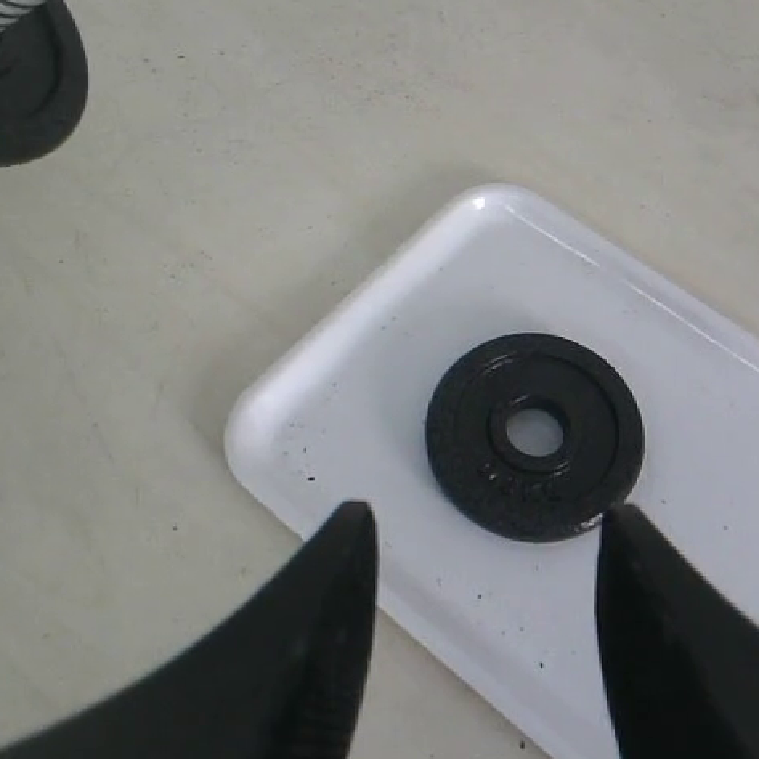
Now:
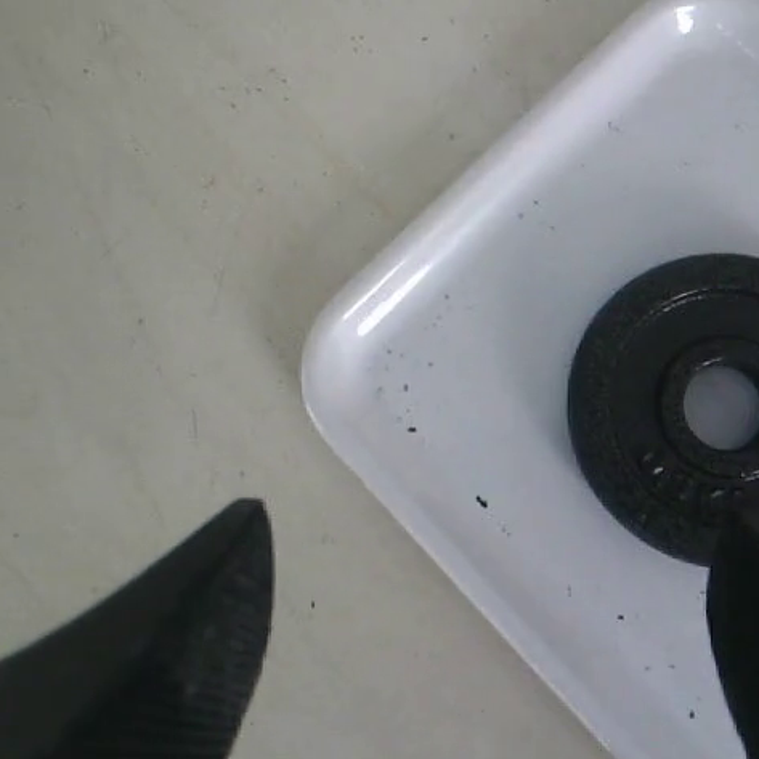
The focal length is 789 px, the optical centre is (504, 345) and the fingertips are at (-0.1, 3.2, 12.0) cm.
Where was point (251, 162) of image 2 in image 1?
[185, 312]
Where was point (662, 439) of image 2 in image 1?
[494, 453]
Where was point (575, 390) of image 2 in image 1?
[430, 433]
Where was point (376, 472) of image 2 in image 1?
[285, 508]
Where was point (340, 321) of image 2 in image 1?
[253, 408]
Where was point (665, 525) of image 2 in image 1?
[501, 514]
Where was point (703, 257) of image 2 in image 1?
[508, 337]
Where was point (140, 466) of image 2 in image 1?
[90, 530]
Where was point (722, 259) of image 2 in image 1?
[521, 336]
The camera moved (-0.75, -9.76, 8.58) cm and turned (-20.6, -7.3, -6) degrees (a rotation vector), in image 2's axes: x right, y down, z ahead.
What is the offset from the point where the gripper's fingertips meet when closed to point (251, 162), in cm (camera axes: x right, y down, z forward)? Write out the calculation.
Match in image 1: (185, 312)
Lens distortion: small
Without the rotation = (185, 312) rotated by (20.6, 7.3, 6) degrees = (295, -12)
Disparity in y = -12 - 162 = -174 px
Pixels from centre = -12 - 345 = -357 px
Depth = (focal length * move down - pixels from centre * move ahead) / disparity = (789 * (-9.76) - (-357) * 8.58) / (-174) = (-7700.64 - (-3063.06)) / (-174) = -4637.58 / (-174) = 26.7 cm
Right of the camera = (x - centre x) * depth / focal length = (251 - 504) * 26.7 / 789 = -8.6 cm
Down from the camera = (y - centre y) * depth / focal length = (162 - 345) * 26.7 / 789 = -6.2 cm
Offset = (right, down, depth) - fingertips = (-8.6, -6.2, 26.7) - (-0.1, 3.2, 12.0) = (-8.5, -9.4, 14.7) cm
Between the fingers? no
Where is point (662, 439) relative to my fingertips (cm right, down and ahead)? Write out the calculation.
Match in image 1: (494, 453)
Lens distortion: small
Without the rotation = (494, 453) rotated by (20.6, 7.3, 6) degrees = (600, 169)
Disparity in y = 169 - 439 = -270 px
Pixels from centre = 169 - 345 = -176 px
Depth = (focal length * move down - pixels from centre * move ahead) / disparity = (789 * (-9.76) - (-176) * 8.58) / (-270) = (-7700.64 - (-1510.08)) / (-270) = -6190.56 / (-270) = 22.9 cm
Right of the camera = (x - centre x) * depth / focal length = (662 - 504) * 22.9 / 789 = 4.6 cm
Down from the camera = (y - centre y) * depth / focal length = (439 - 345) * 22.9 / 789 = 2.7 cm
Offset = (right, down, depth) - fingertips = (4.6, 2.7, 22.9) - (-0.1, 3.2, 12.0) = (4.7, -0.5, 10.9) cm
Between the fingers? no
